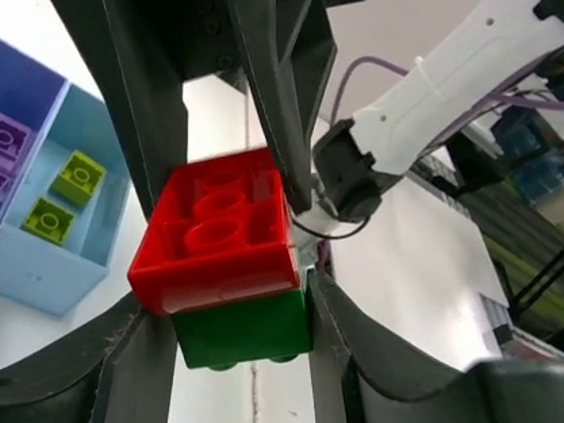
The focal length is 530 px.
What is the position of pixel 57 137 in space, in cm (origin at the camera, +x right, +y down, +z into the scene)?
(-20.1, -6.6, 46.6)

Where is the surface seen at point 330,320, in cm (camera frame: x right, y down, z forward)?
(0.9, 2.1, 10.4)

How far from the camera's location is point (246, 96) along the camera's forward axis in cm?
77.3

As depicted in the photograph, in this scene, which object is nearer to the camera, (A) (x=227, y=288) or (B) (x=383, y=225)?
(A) (x=227, y=288)

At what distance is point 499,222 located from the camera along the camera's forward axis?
3.881m

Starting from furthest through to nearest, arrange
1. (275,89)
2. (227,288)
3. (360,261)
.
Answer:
(360,261), (275,89), (227,288)

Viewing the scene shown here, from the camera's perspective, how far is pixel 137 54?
154 millimetres

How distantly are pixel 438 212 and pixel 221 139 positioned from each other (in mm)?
536

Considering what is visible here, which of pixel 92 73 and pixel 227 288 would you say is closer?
pixel 227 288

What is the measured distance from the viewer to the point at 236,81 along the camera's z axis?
77.8 cm

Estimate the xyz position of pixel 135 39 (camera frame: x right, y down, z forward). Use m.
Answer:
(-0.043, -0.051, 0.156)

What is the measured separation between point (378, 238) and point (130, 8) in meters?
0.676

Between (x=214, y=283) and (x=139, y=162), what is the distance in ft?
0.176

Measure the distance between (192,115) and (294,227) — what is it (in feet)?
0.647

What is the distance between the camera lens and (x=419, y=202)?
1000mm

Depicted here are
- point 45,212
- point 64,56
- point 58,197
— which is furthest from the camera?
point 64,56

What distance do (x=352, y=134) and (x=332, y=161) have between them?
0.035 m

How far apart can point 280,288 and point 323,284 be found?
0.026 meters

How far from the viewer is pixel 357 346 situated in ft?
0.293

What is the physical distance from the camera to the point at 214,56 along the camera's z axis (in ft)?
0.642

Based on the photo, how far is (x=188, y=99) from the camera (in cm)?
66.7

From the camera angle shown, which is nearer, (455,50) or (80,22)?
(80,22)

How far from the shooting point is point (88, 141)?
46.8 cm
